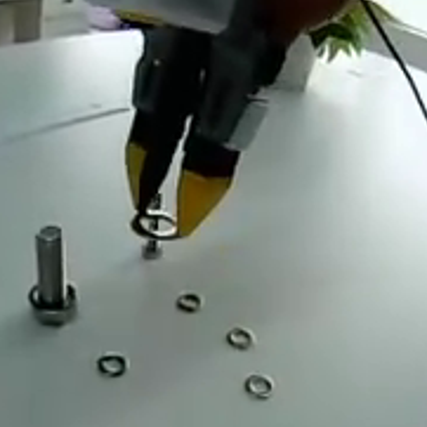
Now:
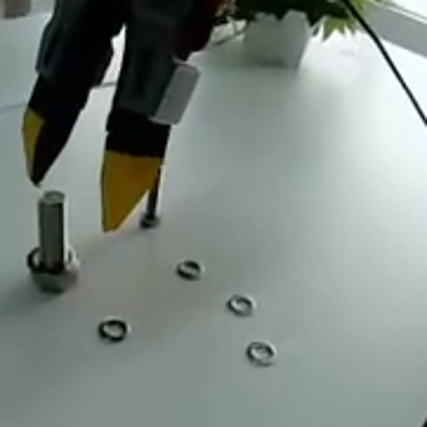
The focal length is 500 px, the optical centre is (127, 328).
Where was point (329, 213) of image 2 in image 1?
[332, 240]
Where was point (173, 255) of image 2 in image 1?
[173, 289]
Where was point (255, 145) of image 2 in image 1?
[260, 171]
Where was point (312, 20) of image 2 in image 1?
[316, 41]
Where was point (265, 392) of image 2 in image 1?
[264, 426]
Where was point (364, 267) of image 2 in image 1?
[367, 295]
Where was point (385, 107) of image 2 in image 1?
[391, 127]
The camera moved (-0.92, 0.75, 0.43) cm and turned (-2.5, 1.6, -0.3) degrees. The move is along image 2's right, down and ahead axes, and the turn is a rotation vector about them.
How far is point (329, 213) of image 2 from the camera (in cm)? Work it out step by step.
Same point in image 1: (332, 240)
Lens distortion: too large to triangulate
Depth by eye: about 45.3 cm
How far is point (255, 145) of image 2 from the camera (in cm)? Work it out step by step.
Same point in image 1: (260, 171)
Lens distortion: too large to triangulate
Depth by eye: about 55.5 cm
